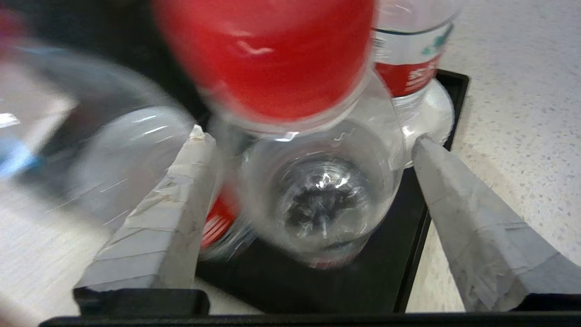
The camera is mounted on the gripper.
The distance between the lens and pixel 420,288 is 8.1 in.
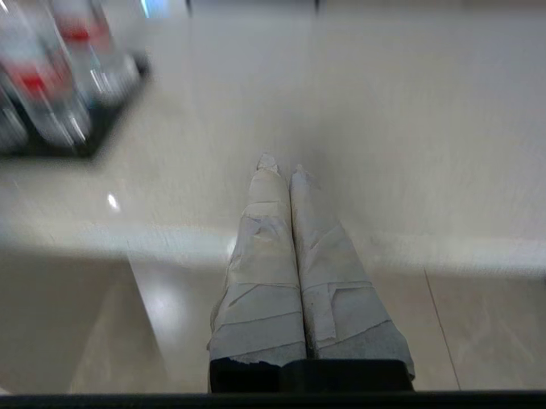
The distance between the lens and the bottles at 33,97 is 16.4 in.
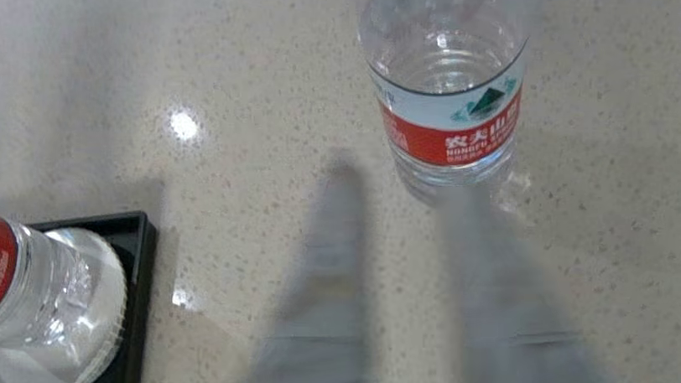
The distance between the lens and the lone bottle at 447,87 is 8.0 in.
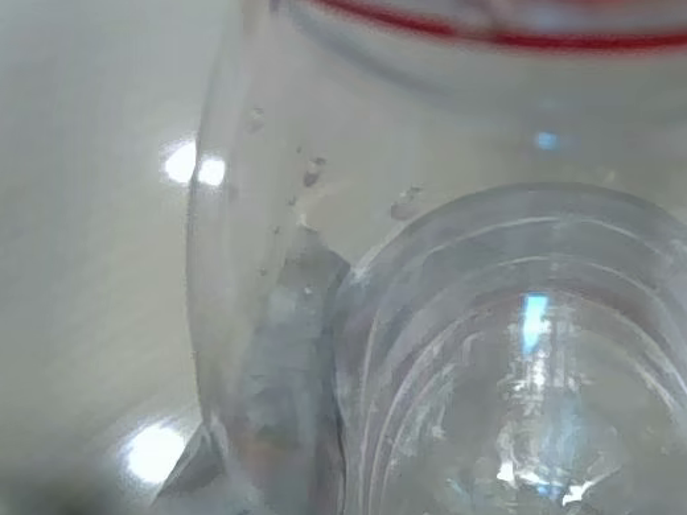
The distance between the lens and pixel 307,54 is 12.4 in.
